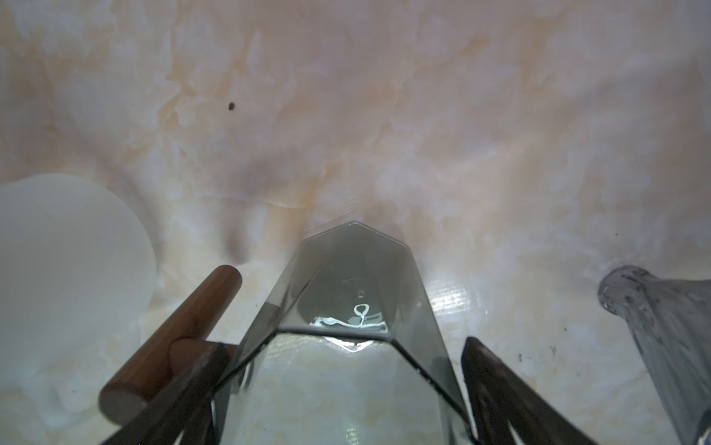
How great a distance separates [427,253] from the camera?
0.540 feet

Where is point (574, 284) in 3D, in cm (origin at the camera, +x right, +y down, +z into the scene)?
(15.0, 4.5, 16.4)

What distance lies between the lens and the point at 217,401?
8.3 cm

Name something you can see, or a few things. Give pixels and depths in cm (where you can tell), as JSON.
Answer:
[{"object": "wooden handle", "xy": [173, 338], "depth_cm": 10.0}, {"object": "grey faceted carafe", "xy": [354, 269]}]

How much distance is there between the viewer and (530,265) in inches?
6.40

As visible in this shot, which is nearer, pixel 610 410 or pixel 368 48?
pixel 368 48

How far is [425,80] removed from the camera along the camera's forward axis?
14.1cm

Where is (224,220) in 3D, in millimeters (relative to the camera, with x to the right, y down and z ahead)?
(-81, 6, 167)

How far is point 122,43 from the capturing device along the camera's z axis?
5.73 inches

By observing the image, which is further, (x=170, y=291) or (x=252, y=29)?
(x=170, y=291)

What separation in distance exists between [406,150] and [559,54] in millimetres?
93

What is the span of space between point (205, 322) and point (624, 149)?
24.3 cm

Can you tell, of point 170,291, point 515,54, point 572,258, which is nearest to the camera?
point 515,54

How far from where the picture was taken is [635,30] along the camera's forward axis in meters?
0.131

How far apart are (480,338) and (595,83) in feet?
0.527

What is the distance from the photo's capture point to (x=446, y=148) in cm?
14.9

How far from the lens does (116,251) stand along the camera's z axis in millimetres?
176
